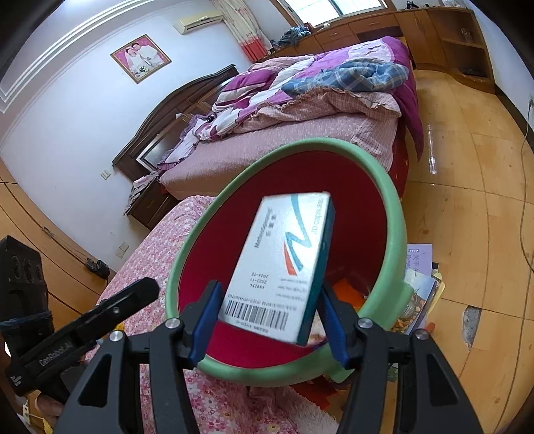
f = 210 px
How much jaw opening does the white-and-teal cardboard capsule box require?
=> 5.0 centimetres.
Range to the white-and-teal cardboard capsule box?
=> 10.5 centimetres.
